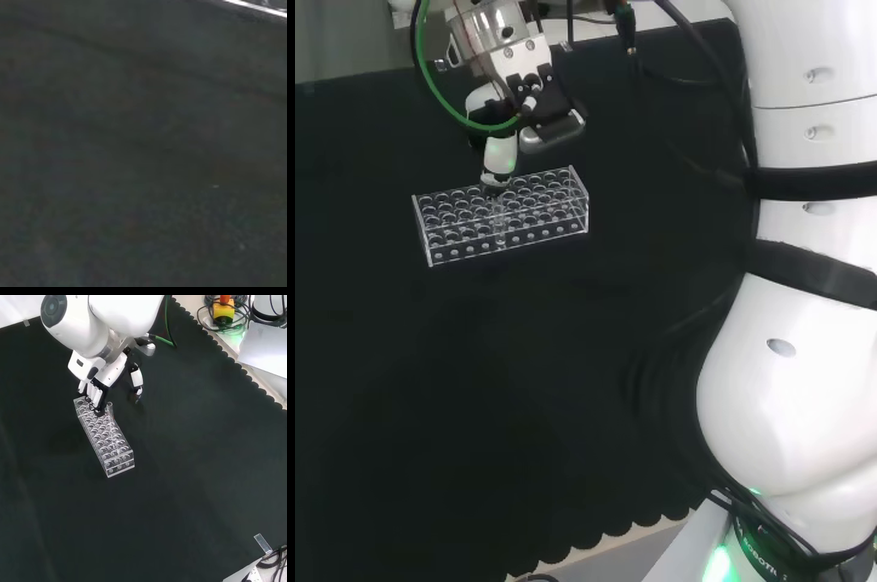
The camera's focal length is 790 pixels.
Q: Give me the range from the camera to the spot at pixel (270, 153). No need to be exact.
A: 0.27 m.
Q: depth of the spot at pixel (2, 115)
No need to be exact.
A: 0.26 m.
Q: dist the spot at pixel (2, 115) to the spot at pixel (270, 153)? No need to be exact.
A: 0.09 m.
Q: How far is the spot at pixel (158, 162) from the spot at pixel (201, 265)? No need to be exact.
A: 0.04 m.
